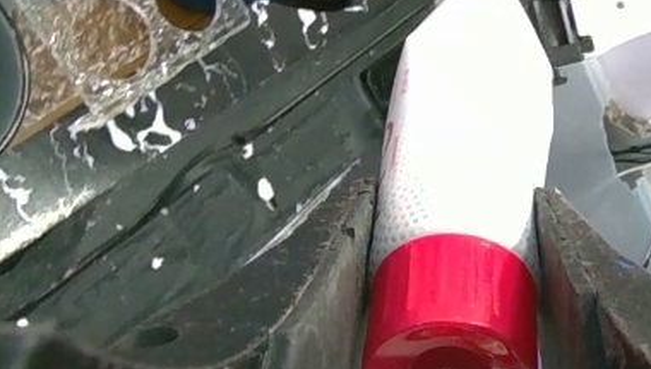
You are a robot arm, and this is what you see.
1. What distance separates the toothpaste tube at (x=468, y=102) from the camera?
15.4 cm
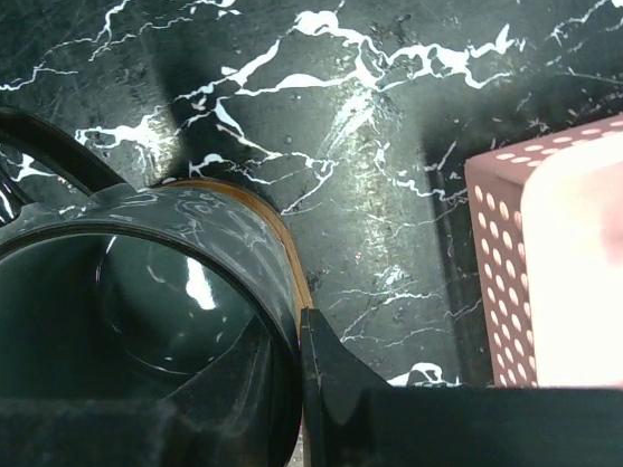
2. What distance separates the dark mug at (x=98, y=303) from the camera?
16.9 cm
